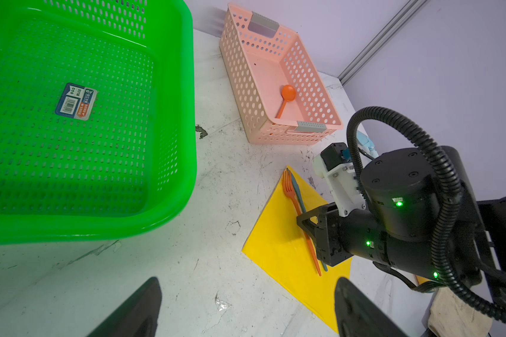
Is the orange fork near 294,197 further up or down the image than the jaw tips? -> Up.
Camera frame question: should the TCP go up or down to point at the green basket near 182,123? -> up
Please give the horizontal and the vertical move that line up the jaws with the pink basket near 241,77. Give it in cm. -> left: 1.2; up: 7.2
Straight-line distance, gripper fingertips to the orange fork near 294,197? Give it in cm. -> 30.3
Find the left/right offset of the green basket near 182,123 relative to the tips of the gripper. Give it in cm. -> left: 7.4
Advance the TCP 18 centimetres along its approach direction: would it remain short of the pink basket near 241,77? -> Yes.
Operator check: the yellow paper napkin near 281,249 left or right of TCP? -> right
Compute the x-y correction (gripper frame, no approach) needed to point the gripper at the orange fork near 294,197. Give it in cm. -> right: 8.8; down: 12.1
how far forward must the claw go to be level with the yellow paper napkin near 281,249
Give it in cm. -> 18.1
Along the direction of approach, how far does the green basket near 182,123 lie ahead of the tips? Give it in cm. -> 17.0
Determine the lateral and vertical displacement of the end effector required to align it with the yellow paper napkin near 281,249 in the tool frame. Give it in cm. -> right: 5.4; down: 16.1
